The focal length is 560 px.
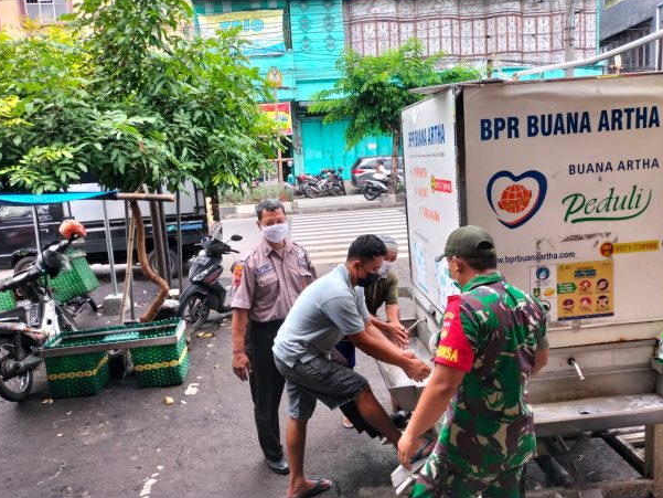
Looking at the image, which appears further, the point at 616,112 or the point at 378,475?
the point at 378,475

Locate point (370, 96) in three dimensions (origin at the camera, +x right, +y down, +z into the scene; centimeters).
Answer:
(128, -505, 1834)

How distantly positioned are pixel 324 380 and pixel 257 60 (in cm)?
2286

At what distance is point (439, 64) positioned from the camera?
78.9 feet

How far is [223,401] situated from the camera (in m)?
5.07

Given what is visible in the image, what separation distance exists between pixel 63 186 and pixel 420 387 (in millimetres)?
3640

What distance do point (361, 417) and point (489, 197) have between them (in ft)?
5.02

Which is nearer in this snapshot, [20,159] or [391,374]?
[391,374]

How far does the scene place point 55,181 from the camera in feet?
15.6

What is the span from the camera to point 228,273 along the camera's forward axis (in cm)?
1073

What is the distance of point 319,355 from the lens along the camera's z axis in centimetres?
319

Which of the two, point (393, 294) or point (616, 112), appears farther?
point (393, 294)

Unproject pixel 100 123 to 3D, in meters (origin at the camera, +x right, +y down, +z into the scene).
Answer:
(-2.12, -1.16, 5.12)

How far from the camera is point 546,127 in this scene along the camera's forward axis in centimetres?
277

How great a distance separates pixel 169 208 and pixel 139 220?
471 cm

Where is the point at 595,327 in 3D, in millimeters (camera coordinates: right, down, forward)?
(1399, 415, 2937)

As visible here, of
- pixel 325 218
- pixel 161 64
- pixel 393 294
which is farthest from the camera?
pixel 325 218

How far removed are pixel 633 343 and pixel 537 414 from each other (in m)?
0.68

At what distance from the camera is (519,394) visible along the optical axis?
2240 millimetres

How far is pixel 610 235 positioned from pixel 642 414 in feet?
2.93

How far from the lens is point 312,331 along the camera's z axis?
3127mm

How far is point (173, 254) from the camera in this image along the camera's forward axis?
10.3 metres

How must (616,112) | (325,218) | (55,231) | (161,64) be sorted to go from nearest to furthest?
(616,112)
(161,64)
(55,231)
(325,218)
